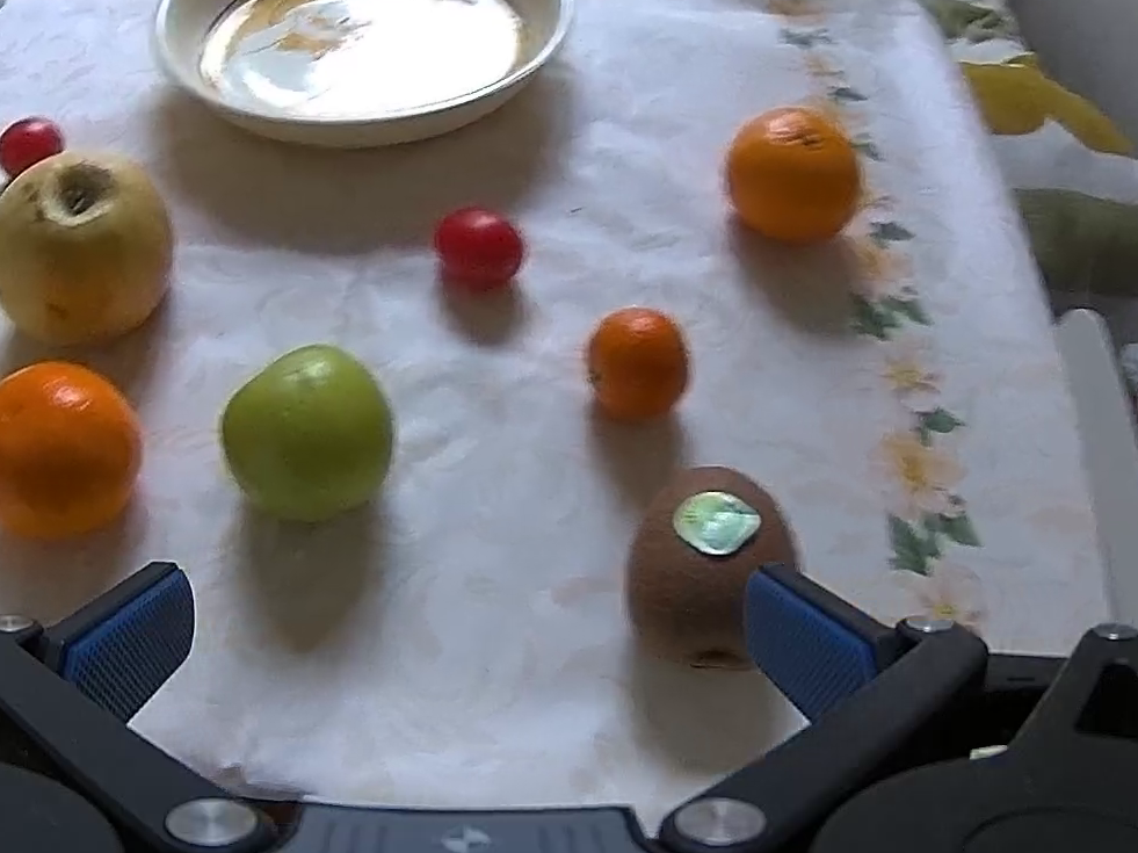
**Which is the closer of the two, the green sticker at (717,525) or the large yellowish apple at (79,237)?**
Going with the green sticker.

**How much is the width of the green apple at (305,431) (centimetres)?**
Roughly 5.0 centimetres.

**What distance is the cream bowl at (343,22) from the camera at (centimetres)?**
Estimated at 39.8 centimetres.

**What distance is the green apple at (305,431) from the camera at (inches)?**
About 9.2 inches from the camera.

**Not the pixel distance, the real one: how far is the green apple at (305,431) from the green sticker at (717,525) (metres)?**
Just about 0.113 metres.

